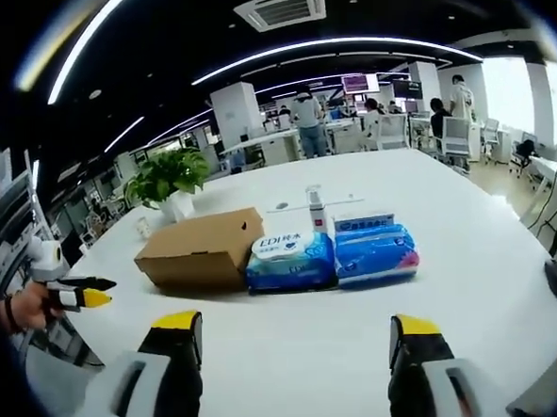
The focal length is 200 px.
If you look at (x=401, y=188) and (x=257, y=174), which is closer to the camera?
(x=401, y=188)

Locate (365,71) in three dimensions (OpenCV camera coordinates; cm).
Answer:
(263.2, -451.9, 482.9)

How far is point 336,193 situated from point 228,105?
534.9 centimetres

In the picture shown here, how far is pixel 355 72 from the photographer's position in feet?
16.148

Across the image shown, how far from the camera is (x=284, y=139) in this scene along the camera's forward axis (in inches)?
124.01

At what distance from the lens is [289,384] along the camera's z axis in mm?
166

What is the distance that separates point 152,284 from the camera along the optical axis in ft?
1.377

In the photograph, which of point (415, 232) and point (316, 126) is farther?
point (316, 126)

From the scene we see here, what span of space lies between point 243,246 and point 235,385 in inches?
9.21

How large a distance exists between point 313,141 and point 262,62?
3.219 meters

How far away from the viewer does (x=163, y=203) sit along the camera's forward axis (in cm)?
72.0

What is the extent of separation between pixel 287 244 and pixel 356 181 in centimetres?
45.4

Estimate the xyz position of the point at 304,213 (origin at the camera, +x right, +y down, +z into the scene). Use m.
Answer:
(0.072, 0.013, 0.543)

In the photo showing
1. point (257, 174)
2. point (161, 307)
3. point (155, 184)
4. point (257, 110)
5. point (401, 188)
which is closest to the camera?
point (161, 307)

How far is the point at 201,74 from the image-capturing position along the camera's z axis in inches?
138.19

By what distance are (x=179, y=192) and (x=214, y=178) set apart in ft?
9.877

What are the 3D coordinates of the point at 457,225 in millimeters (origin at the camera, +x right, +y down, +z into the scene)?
(390, 29, 304)

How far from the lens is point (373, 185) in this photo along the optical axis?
23.10 inches

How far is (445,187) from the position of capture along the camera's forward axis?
0.453 meters

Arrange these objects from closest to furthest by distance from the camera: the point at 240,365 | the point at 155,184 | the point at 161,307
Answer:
1. the point at 240,365
2. the point at 161,307
3. the point at 155,184

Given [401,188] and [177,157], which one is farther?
[177,157]

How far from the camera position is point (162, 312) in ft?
1.059

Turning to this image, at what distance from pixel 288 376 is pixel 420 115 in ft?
14.668
